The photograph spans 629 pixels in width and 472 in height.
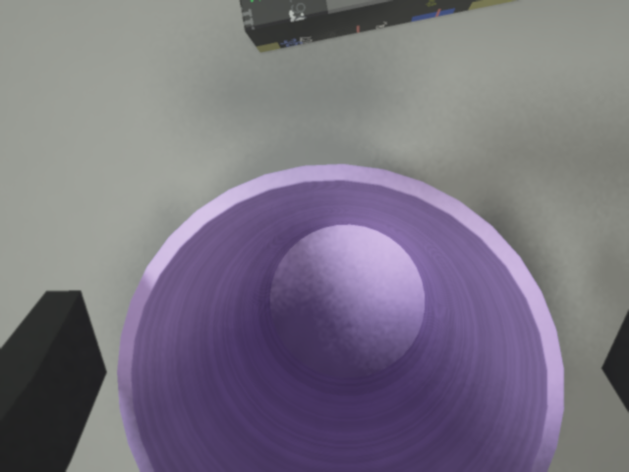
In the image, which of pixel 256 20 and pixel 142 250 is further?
pixel 142 250

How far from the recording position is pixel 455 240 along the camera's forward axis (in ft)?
0.378

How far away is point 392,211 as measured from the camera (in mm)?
128

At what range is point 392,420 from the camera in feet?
0.517

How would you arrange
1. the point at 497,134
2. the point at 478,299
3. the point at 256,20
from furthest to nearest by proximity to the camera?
the point at 497,134 → the point at 256,20 → the point at 478,299

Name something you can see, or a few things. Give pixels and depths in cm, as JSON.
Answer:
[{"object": "cup", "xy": [339, 335], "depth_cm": 19.0}]

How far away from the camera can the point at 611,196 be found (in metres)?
0.181

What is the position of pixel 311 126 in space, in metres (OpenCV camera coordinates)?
(-0.001, -0.040, 0.189)

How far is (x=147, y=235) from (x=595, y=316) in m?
0.167

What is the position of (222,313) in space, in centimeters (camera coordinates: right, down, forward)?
(-2.7, 2.2, 15.0)

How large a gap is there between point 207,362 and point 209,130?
0.091 metres

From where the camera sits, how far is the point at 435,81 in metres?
0.184

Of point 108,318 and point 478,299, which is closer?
point 478,299

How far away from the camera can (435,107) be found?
7.27 inches

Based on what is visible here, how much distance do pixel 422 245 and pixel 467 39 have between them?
0.081 metres

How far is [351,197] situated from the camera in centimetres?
12.0

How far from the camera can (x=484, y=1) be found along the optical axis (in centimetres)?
17.4

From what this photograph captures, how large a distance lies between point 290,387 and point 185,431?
5.6cm
